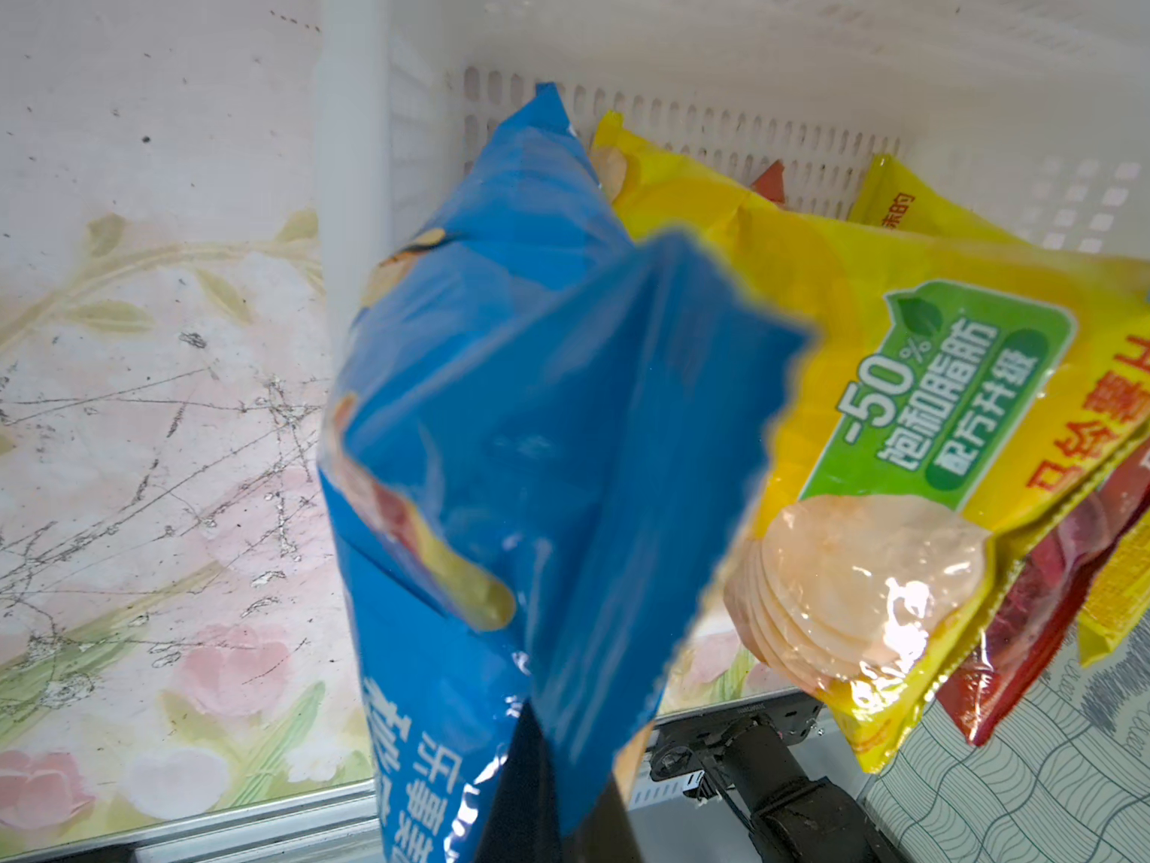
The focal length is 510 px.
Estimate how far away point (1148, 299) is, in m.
0.11
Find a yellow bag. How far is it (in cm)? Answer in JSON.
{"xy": [956, 418], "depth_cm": 12.1}
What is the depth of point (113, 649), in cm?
27.3
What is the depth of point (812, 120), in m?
0.26
